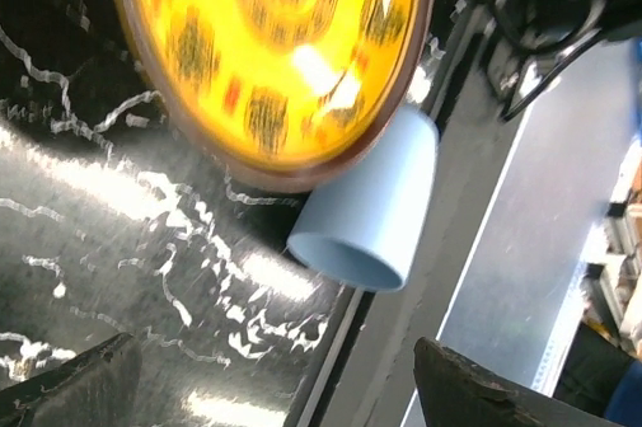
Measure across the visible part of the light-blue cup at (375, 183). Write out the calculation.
Real size ≈ 12.4 cm
Opposite edges: (339, 281), (405, 104)
Apparent size = √((405 - 339)² + (281 - 104)²) = 189 px
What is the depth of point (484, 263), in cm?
53.6
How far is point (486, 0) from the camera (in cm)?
40.3
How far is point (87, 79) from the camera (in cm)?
22.4
